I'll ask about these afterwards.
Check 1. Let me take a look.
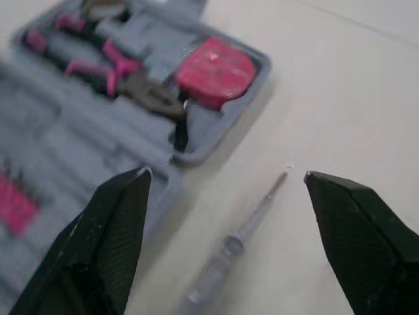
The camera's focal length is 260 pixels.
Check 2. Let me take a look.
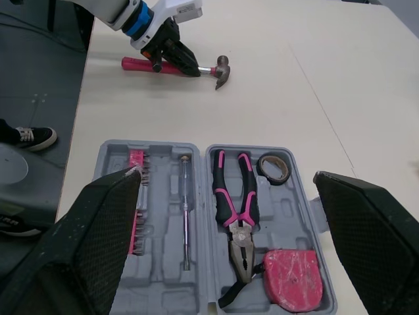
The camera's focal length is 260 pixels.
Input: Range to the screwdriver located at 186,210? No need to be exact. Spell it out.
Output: Two hundred eighty-one millimetres
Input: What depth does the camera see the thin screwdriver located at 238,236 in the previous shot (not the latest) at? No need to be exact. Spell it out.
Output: One hundred seventy-two millimetres
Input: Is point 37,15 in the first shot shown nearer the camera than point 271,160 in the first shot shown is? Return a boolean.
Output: False
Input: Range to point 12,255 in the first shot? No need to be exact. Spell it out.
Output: One hundred fifty-four millimetres
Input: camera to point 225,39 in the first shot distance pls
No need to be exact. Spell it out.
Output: Two hundred twenty-four millimetres
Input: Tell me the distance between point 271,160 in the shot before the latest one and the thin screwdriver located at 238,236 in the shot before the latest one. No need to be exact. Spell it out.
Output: Sixty-two millimetres
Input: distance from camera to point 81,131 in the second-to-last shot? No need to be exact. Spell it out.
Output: One hundred eighty-two millimetres
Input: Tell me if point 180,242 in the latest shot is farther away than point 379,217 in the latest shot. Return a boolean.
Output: True
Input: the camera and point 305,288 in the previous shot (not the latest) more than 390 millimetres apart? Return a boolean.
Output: False
